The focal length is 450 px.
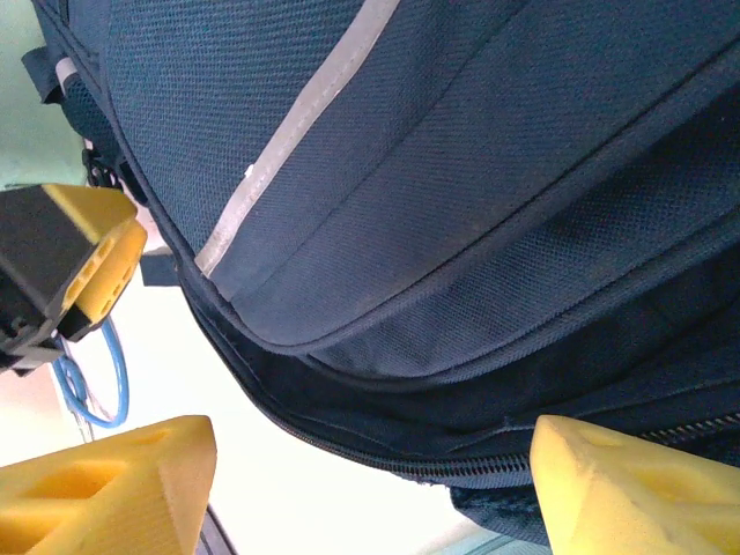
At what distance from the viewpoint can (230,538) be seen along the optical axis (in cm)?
36.2

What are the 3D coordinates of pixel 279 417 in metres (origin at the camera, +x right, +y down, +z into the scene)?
(-0.034, 0.056, 0.178)

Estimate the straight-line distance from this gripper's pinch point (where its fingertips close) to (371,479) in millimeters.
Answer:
171

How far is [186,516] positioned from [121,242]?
218mm

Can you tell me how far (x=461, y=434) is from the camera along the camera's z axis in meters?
0.14

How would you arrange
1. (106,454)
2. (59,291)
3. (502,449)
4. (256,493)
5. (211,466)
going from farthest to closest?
(256,493)
(59,291)
(502,449)
(211,466)
(106,454)

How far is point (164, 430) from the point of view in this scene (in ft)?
0.27

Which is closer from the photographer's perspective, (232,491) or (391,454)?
(391,454)

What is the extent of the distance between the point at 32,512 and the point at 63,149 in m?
0.40

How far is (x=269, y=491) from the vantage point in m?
0.31

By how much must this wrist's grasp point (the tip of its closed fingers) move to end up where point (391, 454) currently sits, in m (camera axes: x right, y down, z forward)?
(0.006, 0.023, 0.051)

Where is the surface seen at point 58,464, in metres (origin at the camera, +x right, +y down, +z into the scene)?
(-0.049, 0.030, 0.071)

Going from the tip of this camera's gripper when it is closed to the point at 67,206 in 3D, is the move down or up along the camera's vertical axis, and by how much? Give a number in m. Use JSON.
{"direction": "up", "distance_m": 0.068}

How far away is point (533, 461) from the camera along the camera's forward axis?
0.309 ft

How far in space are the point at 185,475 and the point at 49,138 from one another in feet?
1.29

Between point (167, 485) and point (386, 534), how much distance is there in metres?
0.21

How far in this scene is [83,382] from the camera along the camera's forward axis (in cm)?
50.9

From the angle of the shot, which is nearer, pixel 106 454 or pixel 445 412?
pixel 106 454

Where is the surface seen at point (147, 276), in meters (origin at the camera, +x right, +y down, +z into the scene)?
(-0.172, 0.001, 0.354)

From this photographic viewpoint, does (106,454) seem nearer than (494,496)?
Yes

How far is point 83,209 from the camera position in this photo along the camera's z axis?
0.726 feet

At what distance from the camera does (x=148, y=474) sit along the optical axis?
6.9cm

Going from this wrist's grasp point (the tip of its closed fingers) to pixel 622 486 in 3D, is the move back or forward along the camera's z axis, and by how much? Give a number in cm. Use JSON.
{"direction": "back", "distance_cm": 2.9}

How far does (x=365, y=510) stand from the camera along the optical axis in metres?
0.26

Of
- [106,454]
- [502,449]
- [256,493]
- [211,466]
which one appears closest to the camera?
[106,454]

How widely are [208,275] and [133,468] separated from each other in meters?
0.11

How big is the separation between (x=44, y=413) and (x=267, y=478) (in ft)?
1.56
